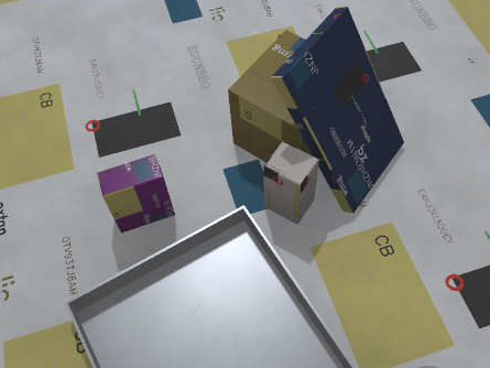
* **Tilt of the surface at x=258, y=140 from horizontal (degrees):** 90
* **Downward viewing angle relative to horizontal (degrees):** 59
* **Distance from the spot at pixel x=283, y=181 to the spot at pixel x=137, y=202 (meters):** 0.10
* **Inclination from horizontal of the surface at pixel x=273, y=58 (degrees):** 0
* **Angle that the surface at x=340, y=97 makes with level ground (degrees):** 58
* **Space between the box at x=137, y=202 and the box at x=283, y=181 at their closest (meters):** 0.07
